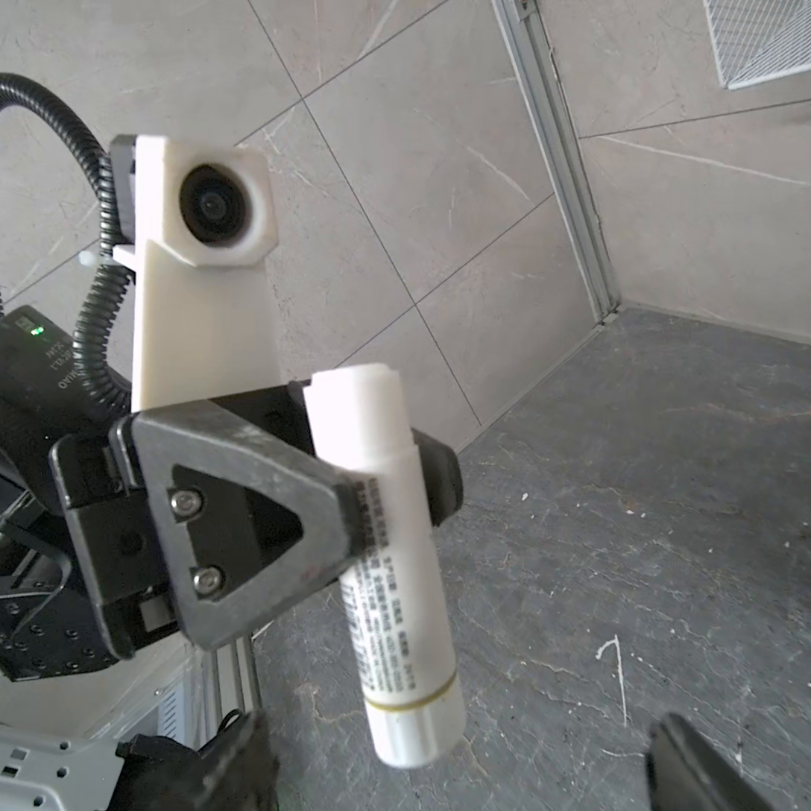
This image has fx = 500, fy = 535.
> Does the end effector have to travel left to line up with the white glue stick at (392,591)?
yes
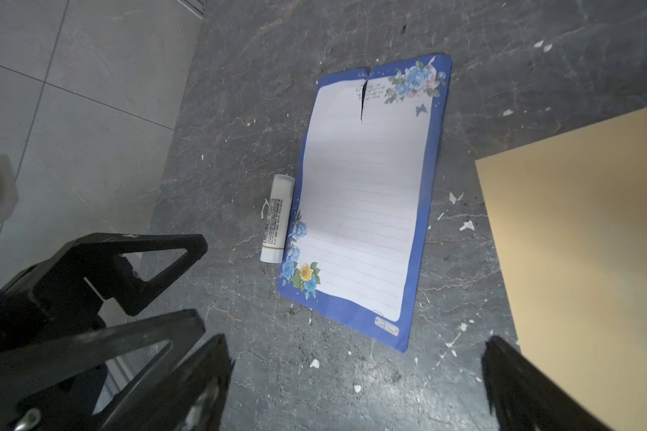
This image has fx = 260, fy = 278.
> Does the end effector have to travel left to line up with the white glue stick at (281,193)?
yes
